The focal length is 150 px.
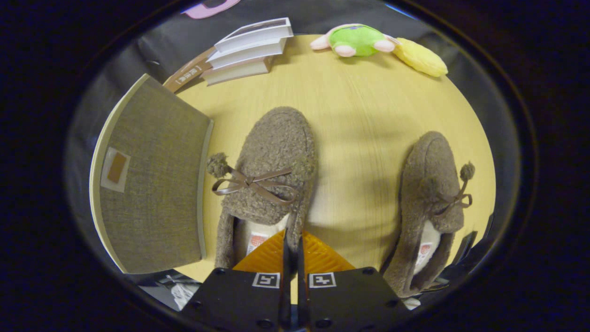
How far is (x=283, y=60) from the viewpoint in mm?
282

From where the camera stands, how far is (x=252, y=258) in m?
0.086

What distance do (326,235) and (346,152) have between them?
4.66 inches

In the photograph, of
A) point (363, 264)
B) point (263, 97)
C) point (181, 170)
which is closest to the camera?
point (363, 264)

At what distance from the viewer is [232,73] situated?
26.5 centimetres

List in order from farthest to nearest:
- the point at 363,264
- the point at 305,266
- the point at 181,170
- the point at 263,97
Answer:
the point at 263,97 → the point at 181,170 → the point at 363,264 → the point at 305,266

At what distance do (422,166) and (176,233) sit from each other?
303 millimetres

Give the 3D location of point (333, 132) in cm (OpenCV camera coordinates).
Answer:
(5.1, -5.2, 19.9)

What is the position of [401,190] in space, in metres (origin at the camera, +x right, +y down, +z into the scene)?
(0.126, 0.032, 0.148)

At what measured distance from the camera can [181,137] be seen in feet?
0.567

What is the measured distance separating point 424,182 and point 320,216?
0.122 m

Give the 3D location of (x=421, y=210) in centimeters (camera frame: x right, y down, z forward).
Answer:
(11.8, 4.5, 10.1)

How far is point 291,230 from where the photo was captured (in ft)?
0.395

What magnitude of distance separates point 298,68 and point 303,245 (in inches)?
13.59

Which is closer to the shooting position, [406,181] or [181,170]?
[406,181]

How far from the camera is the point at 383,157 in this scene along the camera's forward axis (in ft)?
0.587

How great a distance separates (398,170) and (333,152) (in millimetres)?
93

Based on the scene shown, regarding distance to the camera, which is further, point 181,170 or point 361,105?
point 361,105

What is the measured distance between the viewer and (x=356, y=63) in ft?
0.839

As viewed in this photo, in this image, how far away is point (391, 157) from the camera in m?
0.177

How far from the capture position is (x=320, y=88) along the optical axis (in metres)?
0.231

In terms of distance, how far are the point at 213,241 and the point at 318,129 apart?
240 millimetres
